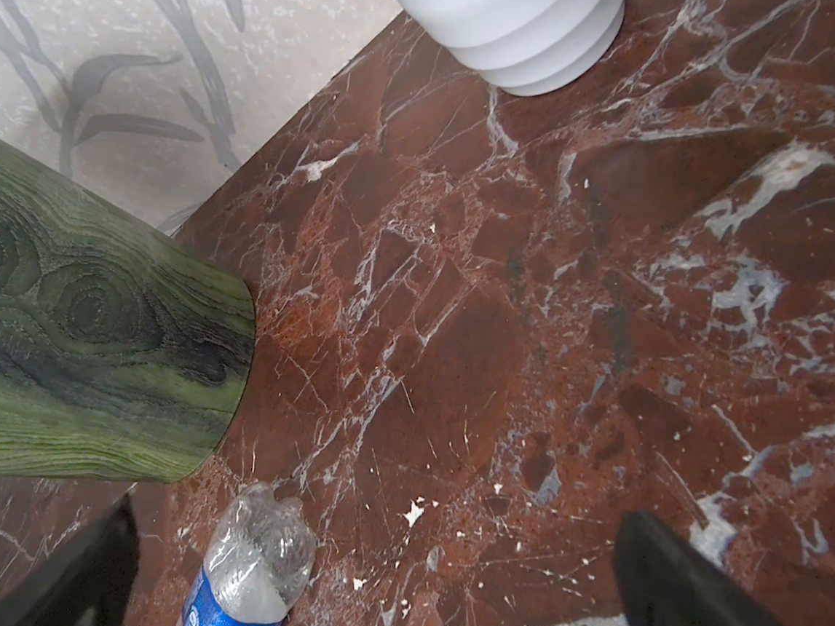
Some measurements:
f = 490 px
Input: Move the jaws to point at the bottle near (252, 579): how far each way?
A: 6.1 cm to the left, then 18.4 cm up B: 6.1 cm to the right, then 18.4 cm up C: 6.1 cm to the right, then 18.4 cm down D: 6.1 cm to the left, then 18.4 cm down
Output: D
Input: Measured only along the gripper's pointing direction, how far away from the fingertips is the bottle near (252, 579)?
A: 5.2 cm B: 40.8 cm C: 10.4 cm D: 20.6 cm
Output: C
